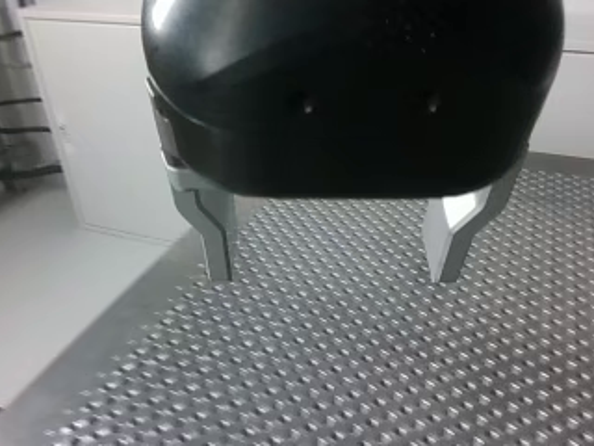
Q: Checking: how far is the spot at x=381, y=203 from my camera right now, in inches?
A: Roughly 26.6 in.
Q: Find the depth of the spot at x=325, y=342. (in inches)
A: Roughly 18.6 in.
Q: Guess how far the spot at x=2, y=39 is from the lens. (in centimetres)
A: Roughly 189.3 cm.
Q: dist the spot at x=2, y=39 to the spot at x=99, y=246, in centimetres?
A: Roughly 75.7 cm.
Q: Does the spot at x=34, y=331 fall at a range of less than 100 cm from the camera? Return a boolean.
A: False
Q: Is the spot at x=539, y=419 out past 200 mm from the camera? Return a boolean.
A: True
